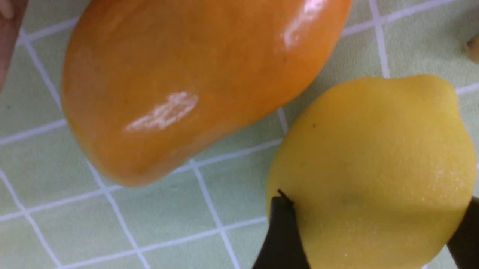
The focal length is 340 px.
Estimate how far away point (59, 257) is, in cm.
18.7
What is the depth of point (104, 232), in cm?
17.9
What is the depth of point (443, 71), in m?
0.141
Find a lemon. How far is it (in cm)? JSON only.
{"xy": [374, 160], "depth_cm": 9.9}
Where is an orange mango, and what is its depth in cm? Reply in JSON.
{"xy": [187, 82], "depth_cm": 9.7}
